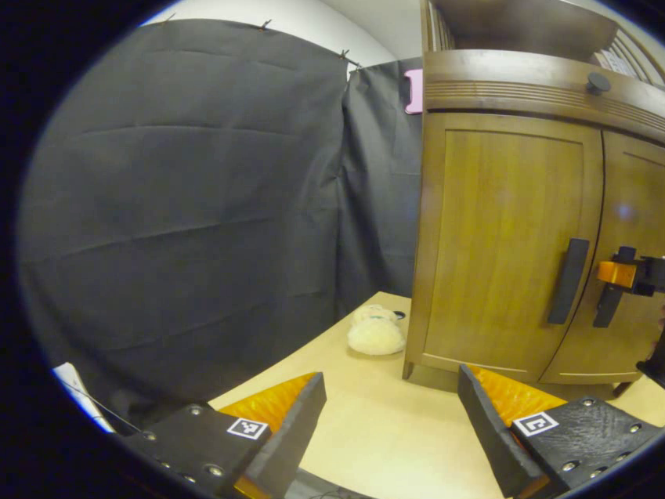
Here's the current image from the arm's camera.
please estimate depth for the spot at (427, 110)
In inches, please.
7.4
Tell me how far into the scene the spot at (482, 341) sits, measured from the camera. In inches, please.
9.0
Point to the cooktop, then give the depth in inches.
not found
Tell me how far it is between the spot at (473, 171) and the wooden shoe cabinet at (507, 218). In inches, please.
2.3
